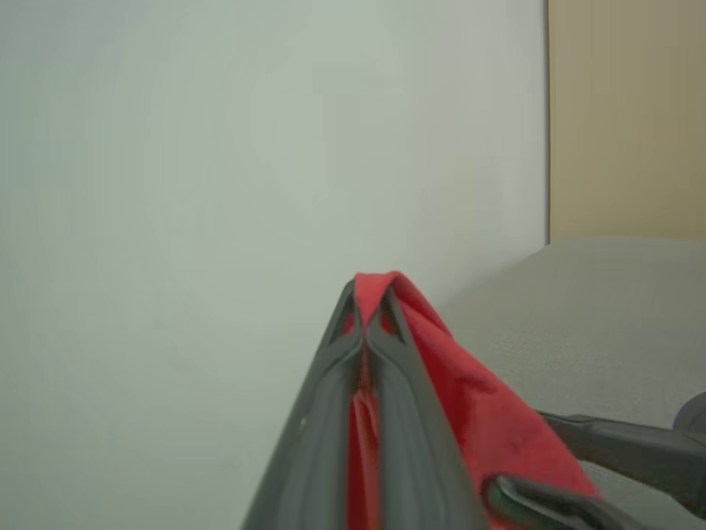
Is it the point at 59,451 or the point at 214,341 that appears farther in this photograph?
the point at 214,341

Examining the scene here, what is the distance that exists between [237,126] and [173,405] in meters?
0.432

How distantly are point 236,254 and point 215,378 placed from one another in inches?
7.80

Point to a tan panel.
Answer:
(654,117)

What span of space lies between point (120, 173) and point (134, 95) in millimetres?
104

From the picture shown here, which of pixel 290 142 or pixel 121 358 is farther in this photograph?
pixel 290 142

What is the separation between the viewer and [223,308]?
1.839ft

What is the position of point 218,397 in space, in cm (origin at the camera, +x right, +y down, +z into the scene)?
(-21.3, 21.0, 56.0)

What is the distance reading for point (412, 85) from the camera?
2.793 ft

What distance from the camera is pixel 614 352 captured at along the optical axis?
513 mm

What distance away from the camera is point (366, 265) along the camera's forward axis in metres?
0.775

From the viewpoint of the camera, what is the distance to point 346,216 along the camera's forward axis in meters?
0.737

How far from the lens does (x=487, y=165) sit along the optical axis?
1.037m

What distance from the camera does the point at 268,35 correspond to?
0.602m

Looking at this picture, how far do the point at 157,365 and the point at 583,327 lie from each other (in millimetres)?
676

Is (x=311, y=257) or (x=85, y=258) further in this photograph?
(x=311, y=257)

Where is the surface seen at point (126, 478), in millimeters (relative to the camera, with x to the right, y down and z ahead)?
(-309, 290, 467)

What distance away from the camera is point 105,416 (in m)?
0.450
